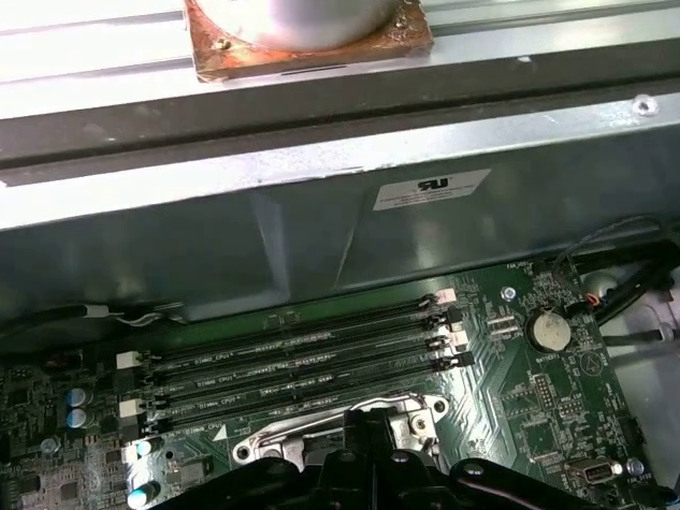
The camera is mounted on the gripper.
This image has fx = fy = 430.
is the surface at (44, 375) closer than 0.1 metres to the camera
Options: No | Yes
No
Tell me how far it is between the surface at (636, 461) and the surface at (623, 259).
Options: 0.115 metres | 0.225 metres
0.115 metres
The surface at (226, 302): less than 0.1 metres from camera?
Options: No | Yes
No
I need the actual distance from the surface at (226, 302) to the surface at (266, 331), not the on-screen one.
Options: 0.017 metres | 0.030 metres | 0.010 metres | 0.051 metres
0.030 metres
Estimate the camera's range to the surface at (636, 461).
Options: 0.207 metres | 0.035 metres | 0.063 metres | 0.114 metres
0.207 metres
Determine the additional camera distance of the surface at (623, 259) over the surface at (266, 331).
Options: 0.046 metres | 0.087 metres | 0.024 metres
0.046 metres
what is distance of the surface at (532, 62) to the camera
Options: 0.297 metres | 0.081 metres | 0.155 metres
0.081 metres
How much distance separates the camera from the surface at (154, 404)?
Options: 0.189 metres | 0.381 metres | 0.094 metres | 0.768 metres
0.189 metres
